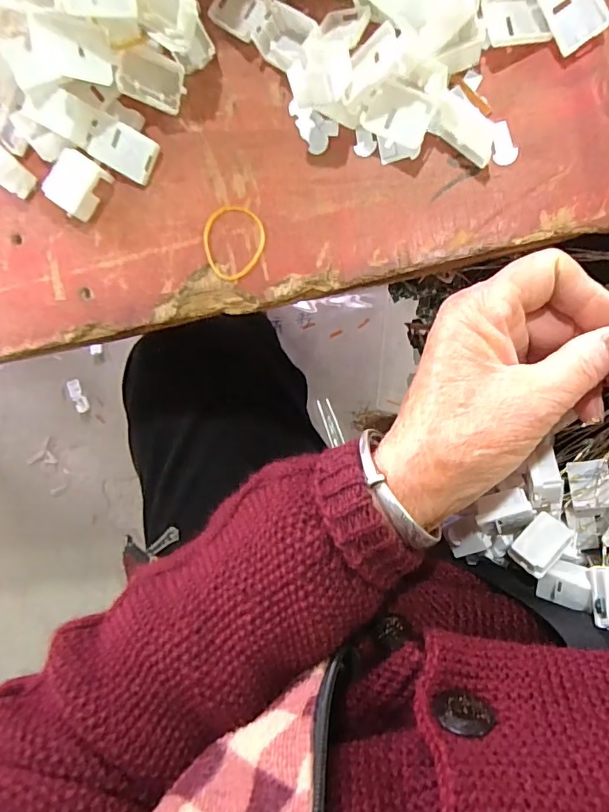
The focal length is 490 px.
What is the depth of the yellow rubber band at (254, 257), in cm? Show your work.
Edges: (233, 205), (233, 283)
Physical size ≈ 3.5 cm
Size in the image = 283 - 205 = 78 px
Distance from the camera = focal length × physical size / size in the image = 490 × 3.5 / 78 = 22.0 cm
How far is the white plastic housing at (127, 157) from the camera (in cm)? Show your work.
Edges: (91, 138), (152, 173)
Physical size ≈ 3.2 cm
Size in the image = √((152 - 91)² + (173 - 138)²) = 70 px
Distance from the camera = focal length × physical size / size in the image = 490 × 3.2 / 70 = 22.4 cm
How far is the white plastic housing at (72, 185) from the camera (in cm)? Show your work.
Edges: (50, 170), (99, 203)
Physical size ≈ 2.7 cm
Size in the image = √((99 - 50)² + (203 - 170)²) = 59 px
Distance from the camera = focal length × physical size / size in the image = 490 × 2.7 / 59 = 22.4 cm
